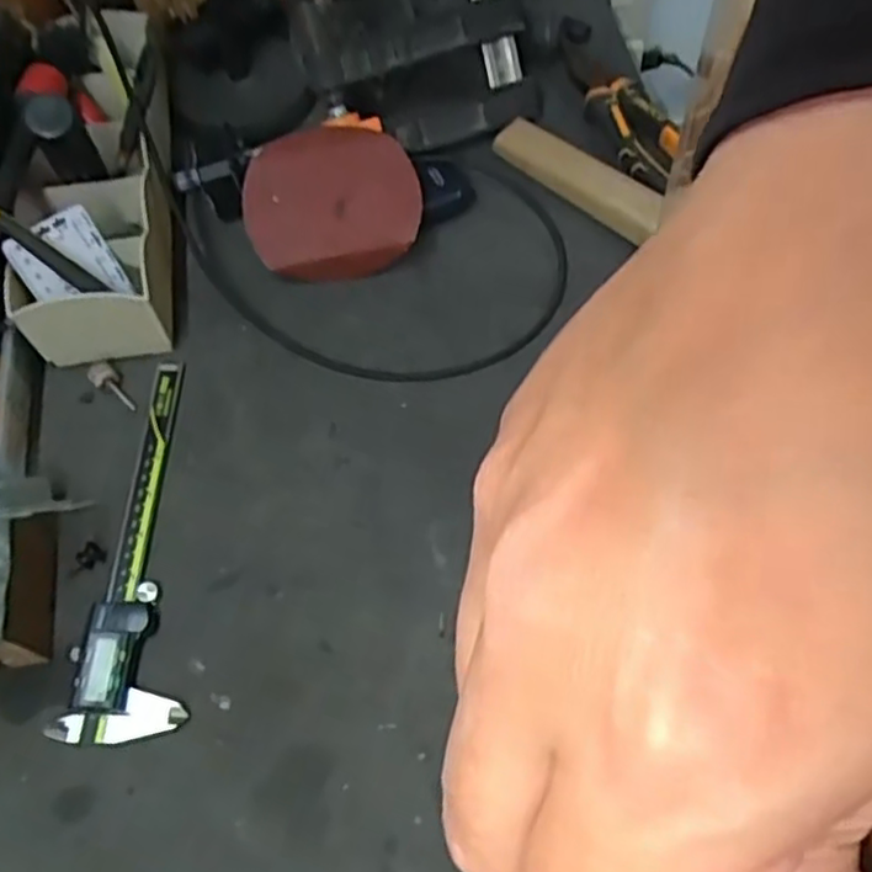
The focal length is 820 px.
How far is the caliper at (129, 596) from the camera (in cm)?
47.6
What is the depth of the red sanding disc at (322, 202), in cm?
54.6
